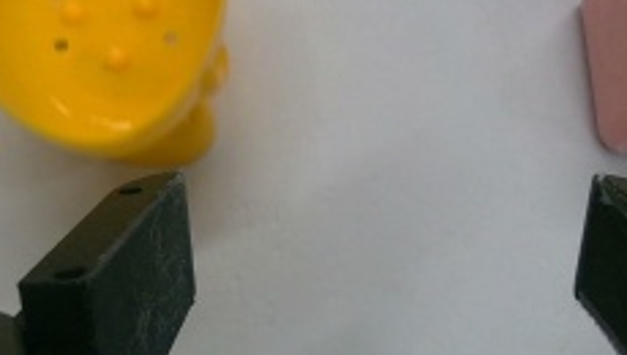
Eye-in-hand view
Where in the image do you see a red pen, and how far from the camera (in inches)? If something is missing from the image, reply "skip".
skip
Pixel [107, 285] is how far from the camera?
3.1 inches
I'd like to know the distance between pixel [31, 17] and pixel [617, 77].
7.7 inches
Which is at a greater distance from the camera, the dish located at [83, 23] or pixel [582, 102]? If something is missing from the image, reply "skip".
pixel [582, 102]
